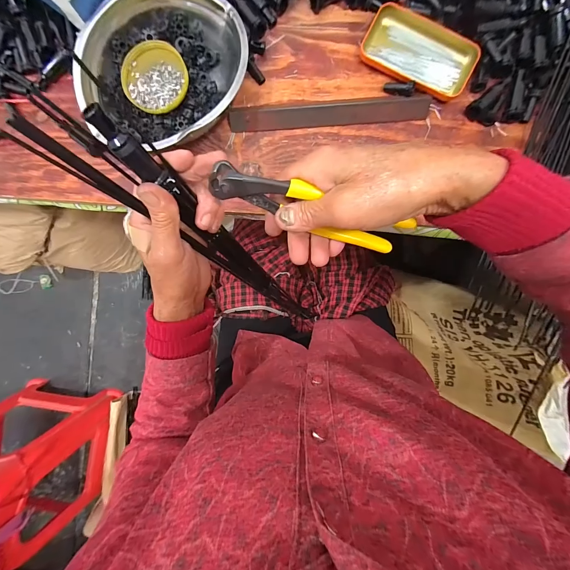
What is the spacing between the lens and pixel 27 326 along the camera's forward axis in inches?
47.53

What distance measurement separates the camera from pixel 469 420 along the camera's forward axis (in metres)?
0.23

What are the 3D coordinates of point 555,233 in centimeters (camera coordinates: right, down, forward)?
(16.8, -3.3, 18.8)

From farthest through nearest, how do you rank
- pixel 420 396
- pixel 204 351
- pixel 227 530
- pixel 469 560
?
pixel 204 351 → pixel 420 396 → pixel 227 530 → pixel 469 560

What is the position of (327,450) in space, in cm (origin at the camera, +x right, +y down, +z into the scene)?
(3.0, 12.3, 22.0)

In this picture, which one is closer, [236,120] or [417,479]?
[417,479]

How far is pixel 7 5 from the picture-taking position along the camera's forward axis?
1.167 feet

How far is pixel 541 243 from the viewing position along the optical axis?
198 millimetres

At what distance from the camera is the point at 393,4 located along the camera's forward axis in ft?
1.25

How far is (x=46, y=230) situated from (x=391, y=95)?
86.7cm

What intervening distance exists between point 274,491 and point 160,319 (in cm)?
17.3

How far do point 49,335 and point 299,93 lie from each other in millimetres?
1415

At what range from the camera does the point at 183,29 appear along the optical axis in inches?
14.37

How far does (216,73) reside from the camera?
391 mm

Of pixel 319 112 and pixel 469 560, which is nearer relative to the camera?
pixel 469 560

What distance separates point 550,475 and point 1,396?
5.571ft

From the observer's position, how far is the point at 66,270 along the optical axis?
1.15 meters

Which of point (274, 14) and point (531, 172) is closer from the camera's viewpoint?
point (531, 172)

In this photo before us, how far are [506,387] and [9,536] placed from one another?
1335 mm

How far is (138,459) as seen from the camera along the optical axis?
0.949 ft

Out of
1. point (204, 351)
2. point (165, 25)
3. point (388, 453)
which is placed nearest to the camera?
point (388, 453)

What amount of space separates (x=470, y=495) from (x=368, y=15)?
54.0cm

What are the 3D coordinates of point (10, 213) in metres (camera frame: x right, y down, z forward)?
(-0.677, -0.177, 0.670)
